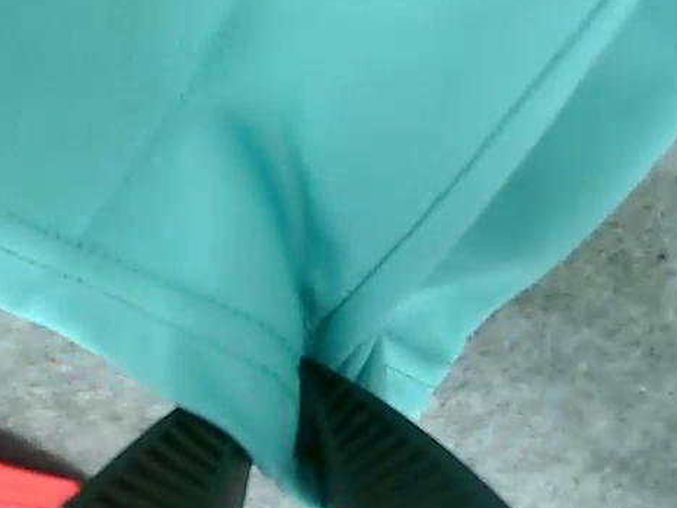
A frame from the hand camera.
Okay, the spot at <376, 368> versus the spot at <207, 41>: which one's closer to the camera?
the spot at <207, 41>
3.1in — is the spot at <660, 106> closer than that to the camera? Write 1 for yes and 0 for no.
0
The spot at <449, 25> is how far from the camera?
4.9in
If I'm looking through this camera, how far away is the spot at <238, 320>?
4.8in
